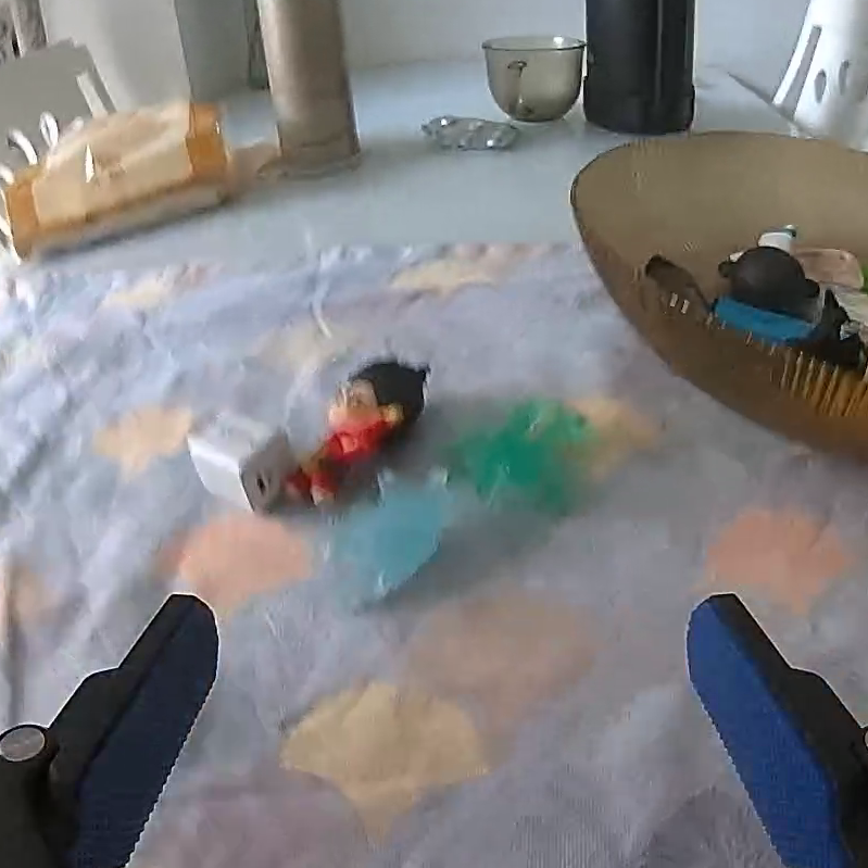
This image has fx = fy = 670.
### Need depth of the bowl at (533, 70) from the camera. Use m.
Somewhere near 0.571 metres.

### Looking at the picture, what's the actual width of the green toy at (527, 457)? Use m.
Close to 0.047 metres.

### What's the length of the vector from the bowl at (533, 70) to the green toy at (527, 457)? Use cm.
About 48.7 centimetres apart.

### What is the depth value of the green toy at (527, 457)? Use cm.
Close to 23.5 centimetres.

